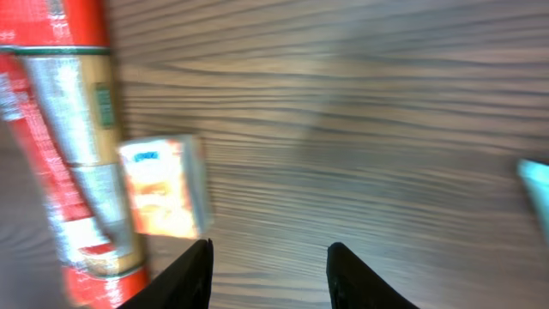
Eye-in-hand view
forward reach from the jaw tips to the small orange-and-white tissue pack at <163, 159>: 97mm.
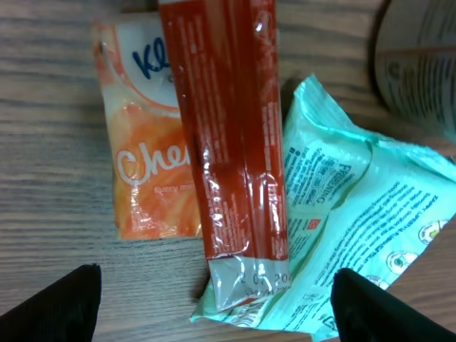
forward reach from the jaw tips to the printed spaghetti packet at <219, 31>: 11mm.
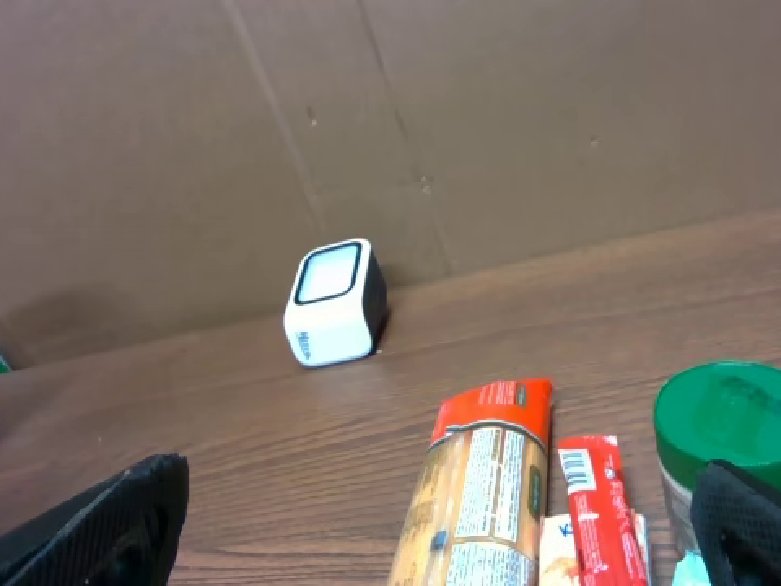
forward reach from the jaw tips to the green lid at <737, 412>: 109mm.
